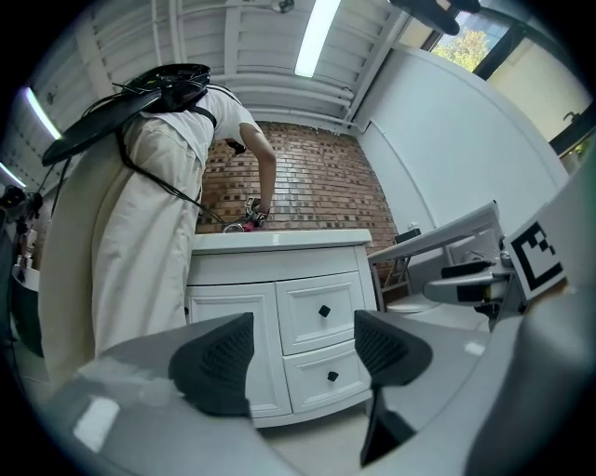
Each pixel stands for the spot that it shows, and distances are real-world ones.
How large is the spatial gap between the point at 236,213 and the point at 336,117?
6.260 ft

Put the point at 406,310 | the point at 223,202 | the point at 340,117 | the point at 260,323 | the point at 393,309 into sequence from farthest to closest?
the point at 340,117 → the point at 223,202 → the point at 393,309 → the point at 406,310 → the point at 260,323

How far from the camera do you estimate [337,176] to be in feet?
4.083

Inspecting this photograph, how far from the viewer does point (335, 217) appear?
3.550ft

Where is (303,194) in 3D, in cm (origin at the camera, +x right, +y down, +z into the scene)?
(1.8, -36.4, 109.1)

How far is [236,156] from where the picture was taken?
3.605ft

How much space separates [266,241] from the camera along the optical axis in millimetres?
394

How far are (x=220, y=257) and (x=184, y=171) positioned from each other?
25.2 centimetres

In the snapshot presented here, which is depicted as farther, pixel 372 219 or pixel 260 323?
pixel 372 219

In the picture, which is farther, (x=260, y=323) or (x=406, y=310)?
(x=406, y=310)

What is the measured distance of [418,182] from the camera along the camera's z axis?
0.921 metres

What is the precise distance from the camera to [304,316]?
0.385m

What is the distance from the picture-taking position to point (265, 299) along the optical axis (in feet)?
1.235

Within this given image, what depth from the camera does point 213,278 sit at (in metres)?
0.363

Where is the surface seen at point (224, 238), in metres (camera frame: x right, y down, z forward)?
(-0.214, -0.005, 0.369)

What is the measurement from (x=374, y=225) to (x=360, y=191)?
363 millimetres

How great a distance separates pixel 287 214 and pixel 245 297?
735mm

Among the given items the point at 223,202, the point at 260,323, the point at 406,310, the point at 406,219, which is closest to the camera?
the point at 260,323

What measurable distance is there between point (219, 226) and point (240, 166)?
572mm

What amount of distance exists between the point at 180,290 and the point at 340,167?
1.501 metres

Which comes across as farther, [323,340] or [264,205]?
[264,205]

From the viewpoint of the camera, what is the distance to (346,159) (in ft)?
4.497

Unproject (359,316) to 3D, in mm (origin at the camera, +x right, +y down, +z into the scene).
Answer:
(38, 50, 81)
